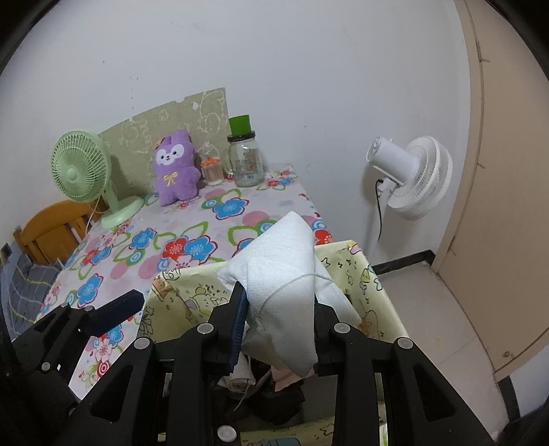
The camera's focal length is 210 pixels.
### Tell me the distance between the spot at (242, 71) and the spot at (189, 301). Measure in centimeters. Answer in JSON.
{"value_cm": 60.5}

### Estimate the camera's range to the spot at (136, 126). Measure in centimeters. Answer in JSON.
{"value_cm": 50.8}

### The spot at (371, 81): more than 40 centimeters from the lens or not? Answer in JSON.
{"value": true}

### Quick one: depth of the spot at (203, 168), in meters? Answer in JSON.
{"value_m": 0.555}

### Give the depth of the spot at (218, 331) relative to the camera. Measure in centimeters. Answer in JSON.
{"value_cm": 7.6}

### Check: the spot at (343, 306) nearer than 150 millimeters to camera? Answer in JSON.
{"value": true}

